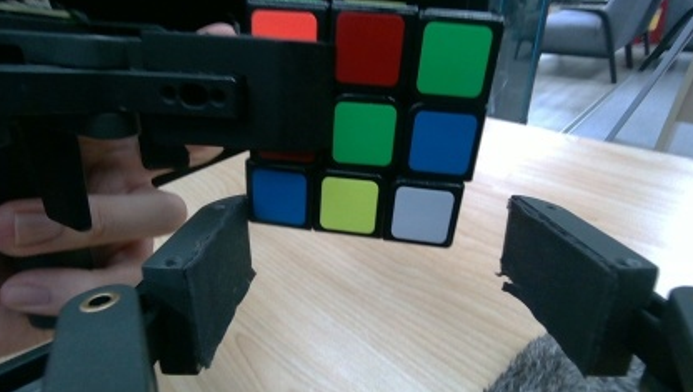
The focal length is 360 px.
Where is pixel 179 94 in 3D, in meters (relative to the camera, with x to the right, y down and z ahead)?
(-0.028, -0.017, 0.061)

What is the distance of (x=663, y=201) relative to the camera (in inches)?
13.42

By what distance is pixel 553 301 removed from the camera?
9.6 cm

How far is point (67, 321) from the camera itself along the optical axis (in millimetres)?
67

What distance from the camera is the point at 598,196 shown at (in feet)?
1.162

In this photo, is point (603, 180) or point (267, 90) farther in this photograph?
point (603, 180)

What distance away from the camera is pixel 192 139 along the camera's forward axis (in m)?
0.067

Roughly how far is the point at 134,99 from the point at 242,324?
226mm

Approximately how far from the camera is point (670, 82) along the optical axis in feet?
7.158

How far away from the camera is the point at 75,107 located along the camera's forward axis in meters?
0.058

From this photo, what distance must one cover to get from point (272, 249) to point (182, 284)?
0.251 m

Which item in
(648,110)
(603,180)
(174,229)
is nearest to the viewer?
(174,229)

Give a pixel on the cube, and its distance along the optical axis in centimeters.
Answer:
(370, 120), 7.0 centimeters

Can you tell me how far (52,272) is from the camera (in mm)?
112

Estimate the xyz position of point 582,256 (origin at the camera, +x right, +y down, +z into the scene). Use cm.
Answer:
(5.6, 1.4, 8.5)

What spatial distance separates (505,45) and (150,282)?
5.733ft

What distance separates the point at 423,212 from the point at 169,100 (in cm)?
5.3

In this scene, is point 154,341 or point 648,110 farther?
point 648,110
